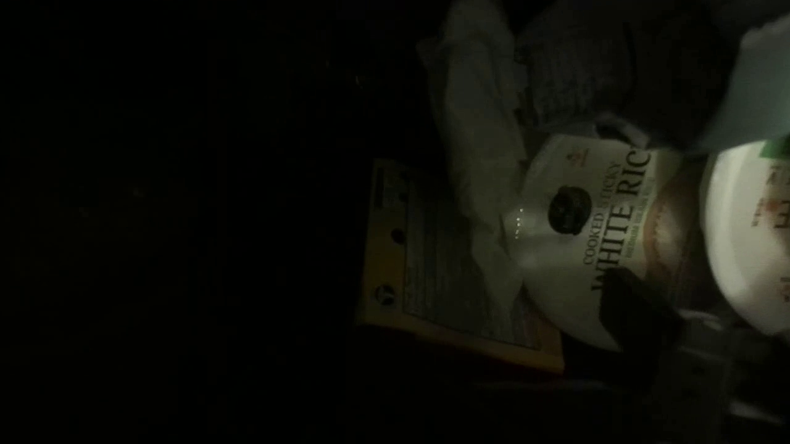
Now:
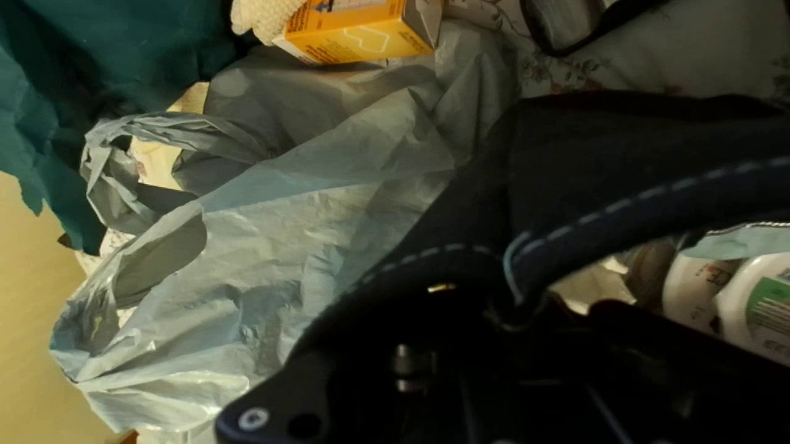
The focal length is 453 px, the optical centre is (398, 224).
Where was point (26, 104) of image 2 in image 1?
out of view
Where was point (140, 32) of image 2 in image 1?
out of view
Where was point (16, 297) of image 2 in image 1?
out of view
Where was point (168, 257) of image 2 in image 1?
out of view
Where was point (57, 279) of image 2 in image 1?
out of view
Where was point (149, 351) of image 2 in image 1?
out of view
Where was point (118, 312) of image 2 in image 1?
out of view
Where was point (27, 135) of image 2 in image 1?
out of view
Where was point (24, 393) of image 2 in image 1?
out of view
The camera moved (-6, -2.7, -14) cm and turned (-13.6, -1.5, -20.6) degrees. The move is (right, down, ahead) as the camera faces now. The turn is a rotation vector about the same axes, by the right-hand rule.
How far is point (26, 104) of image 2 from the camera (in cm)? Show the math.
Same point in image 1: out of view, so can't triangulate
Estimated depth ≈ 30.6 cm
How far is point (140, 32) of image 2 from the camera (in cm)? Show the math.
Same point in image 1: out of view, so can't triangulate
Estimated depth ≈ 34.9 cm
